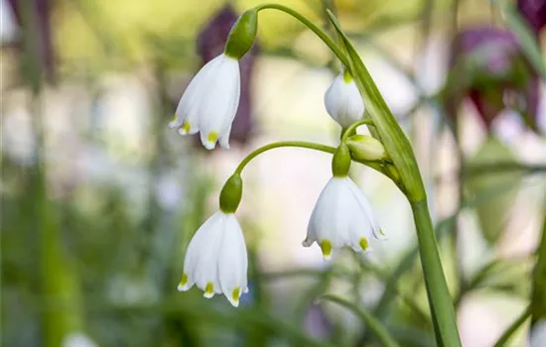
1. How far is the spot at pixel column 224, row 277 from me, looking through this camera (cm)? Just the number.
29.6
2. Need depth of the drooping flower head at column 216, row 89 from the camera. (Unit: cm) Just the number.
29.2
3. Any idea how far the thin green stem at column 283, row 145 is from the drooping flower head at column 216, row 89 (cm)? Just the number.
1.8
4. Report the depth value at the spot at pixel column 217, row 225. (Unit: cm) Just the number.
29.6
5. Tell me the distance from the camera to the thin green stem at column 283, row 145. (Unit: cm) Just the number.
28.6
6. What is the distance between the camera and the spot at pixel column 200, row 98 (cm)? Just the number.
29.3
